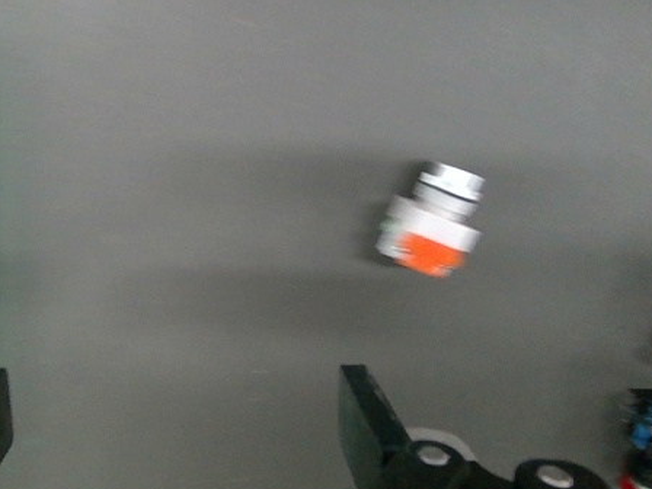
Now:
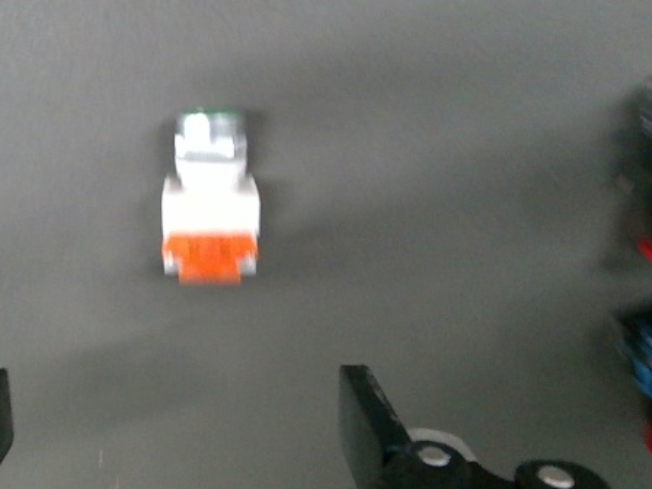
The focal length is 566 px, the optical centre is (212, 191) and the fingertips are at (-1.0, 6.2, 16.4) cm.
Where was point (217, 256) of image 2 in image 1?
[431, 258]
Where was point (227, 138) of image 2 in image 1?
[468, 188]
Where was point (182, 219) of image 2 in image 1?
[419, 225]
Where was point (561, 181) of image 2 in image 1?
[632, 288]
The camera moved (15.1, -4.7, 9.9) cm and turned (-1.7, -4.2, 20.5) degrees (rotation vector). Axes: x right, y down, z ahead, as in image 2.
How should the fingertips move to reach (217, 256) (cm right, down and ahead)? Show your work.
Match in image 1: (431, 258)
Lens distortion: small
With the camera's turn undone = (431, 258) rotated by (1.7, 4.2, -20.5) degrees = (486, 152)
Disparity in x = 486 - 217 = 269 px
Pixels from centre = 486 - 212 = 274 px
Depth = (focal length * move right - pixels from centre * move ahead) / disparity = (566 * 15.1 - 274 * 9.9) / 269 = (8546.6 - 2712.6) / 269 = 5834 / 269 = 21.7 cm
Right of the camera = (x - centre x) * depth / focal length = (217 - 212) * 21.7 / 566 = 0.2 cm
Down from the camera = (y - centre y) * depth / focal length = (256 - 191) * 21.7 / 566 = 2.5 cm
From the fingertips = (right, down, depth) - fingertips = (0.2, 2.5, 21.7) - (-1.0, 6.2, 16.4) = (1.2, -3.7, 5.3) cm
Between the fingers? no
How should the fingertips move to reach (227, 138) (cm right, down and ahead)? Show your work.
Match in image 1: (468, 188)
Lens distortion: small
With the camera's turn undone = (468, 188) rotated by (1.7, 4.2, -20.5) degrees = (499, 71)
Disparity in x = 499 - 227 = 272 px
Pixels from centre = 499 - 212 = 287 px
Depth = (focal length * move right - pixels from centre * move ahead) / disparity = (566 * 15.1 - 287 * 9.9) / 272 = (8546.6 - 2841.3) / 272 = 5705.3 / 272 = 21.0 cm
Right of the camera = (x - centre x) * depth / focal length = (227 - 212) * 21.0 / 566 = 0.6 cm
Down from the camera = (y - centre y) * depth / focal length = (138 - 191) * 21.0 / 566 = -2.0 cm
From the fingertips = (right, down, depth) - fingertips = (0.6, -2.0, 21.0) - (-1.0, 6.2, 16.4) = (1.6, -8.2, 4.6) cm
Between the fingers? no
